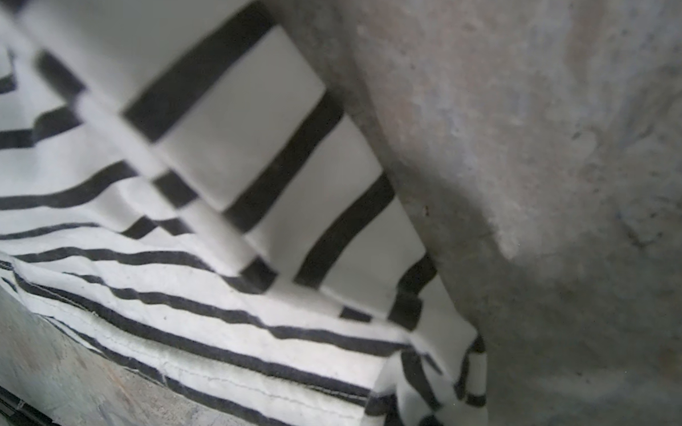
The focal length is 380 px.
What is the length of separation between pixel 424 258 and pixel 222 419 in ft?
0.475

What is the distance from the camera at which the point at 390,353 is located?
0.101 meters

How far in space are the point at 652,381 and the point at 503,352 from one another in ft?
0.092

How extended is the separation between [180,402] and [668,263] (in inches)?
8.40

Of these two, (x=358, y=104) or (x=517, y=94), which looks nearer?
(x=517, y=94)

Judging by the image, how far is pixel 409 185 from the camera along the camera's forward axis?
80 millimetres

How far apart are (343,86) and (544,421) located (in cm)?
8.2

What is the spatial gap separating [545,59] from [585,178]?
20 millimetres

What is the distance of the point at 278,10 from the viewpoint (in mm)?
84

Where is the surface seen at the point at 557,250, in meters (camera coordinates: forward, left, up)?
(0.065, -0.040, -0.006)

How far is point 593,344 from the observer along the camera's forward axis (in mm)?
68

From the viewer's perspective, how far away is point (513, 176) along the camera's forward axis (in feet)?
0.216

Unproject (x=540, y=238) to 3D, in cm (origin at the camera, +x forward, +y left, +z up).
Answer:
(6.7, -3.7, -0.5)

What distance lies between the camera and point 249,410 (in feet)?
0.513

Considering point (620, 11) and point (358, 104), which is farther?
point (358, 104)

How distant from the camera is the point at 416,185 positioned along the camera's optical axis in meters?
0.079

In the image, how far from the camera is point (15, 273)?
0.242 metres

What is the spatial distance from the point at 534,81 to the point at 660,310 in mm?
43

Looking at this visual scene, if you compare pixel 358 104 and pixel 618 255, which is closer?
pixel 618 255

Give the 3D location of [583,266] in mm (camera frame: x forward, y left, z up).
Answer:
(64, -44, -9)

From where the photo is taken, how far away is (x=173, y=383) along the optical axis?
0.174 meters
